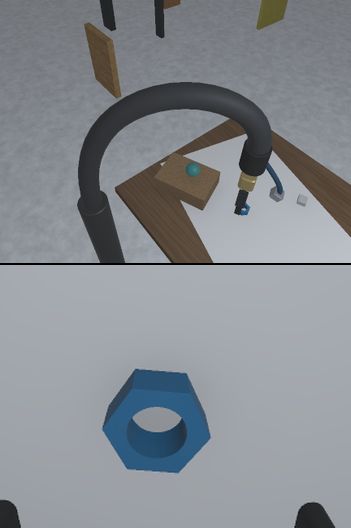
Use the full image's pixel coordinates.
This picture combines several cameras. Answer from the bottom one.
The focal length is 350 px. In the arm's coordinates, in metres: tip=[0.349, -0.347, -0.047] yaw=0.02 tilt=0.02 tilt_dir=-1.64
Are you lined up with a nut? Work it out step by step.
Nut: at (156, 444)
Going straight down, the gripper lands at: (157, 465)
Error right in the image ≈ -0.001 m
Error up in the image ≈ 0.003 m
Image right, in the arm's axes = (cos(yaw), sin(yaw)) = (cos(0.02), sin(0.02)) = (1.000, 0.020)
Image up, in the arm's axes = (-sin(yaw), cos(yaw)) = (-0.020, 1.000)
Move = error right · image right + error up · image up = -0.001 · (1.000, 0.020) + 0.003 · (-0.020, 1.000) = (-0.001, 0.003) m
Target = tip + move = (0.349, -0.347) + (-0.001, 0.003) = (0.348, -0.344) m
Distance to move = √((-0.001)² + 0.003²) = 0.003 m
Lined up (within 0.02 m)? 0.003 < 0.02, so yes
